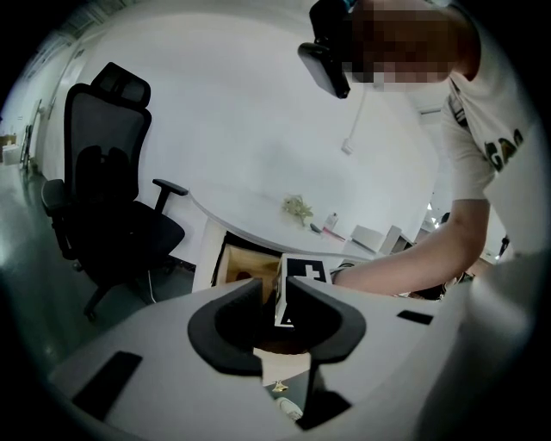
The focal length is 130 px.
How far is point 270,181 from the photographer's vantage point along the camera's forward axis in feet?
2.455

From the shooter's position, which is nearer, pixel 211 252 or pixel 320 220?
pixel 211 252

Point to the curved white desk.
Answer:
[259, 212]

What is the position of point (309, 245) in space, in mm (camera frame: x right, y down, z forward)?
(83, 62, 302)

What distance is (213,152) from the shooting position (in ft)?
2.125

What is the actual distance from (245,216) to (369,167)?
1.080 m

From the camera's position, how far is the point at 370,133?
0.792m

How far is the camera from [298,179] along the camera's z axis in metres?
0.777

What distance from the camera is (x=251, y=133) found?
65.8 cm

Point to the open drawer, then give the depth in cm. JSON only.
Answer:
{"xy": [238, 263], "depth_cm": 39.8}

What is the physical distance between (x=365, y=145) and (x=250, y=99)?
0.880 meters

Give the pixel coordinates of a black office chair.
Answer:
(108, 197)

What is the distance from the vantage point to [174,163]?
2.004 feet

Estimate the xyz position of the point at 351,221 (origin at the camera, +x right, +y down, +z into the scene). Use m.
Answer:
(0.607, 0.020, 0.941)

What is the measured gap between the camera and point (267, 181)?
744mm

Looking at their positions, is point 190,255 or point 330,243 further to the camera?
point 190,255

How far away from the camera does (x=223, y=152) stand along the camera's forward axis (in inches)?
25.88

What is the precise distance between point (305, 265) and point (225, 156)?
2.367 feet

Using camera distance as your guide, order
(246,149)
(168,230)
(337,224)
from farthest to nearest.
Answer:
(337,224), (246,149), (168,230)

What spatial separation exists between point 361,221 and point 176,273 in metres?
1.503
